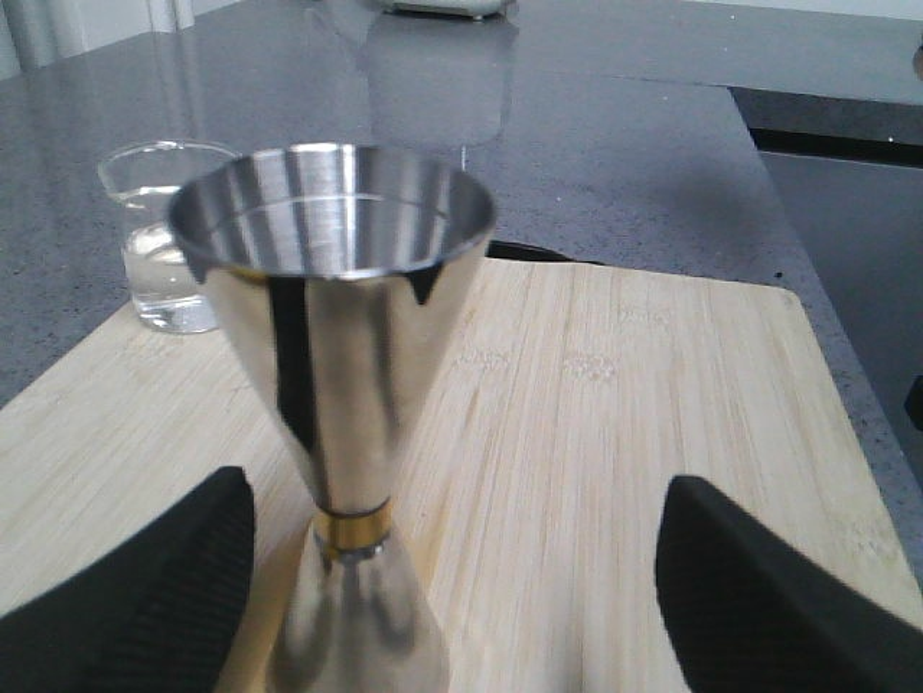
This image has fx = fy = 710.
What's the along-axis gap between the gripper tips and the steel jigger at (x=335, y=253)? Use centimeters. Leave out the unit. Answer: 1.9
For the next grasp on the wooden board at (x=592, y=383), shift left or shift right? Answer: right
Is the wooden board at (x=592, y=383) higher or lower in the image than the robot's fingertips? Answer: higher
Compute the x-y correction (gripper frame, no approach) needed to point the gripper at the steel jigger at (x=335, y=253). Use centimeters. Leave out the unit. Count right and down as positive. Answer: (-2.1, -4.0)
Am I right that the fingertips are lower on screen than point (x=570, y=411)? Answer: yes
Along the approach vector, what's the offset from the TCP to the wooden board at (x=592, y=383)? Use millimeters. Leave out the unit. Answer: 139
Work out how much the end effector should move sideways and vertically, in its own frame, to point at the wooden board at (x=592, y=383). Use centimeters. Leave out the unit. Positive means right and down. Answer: (5.0, 4.3)
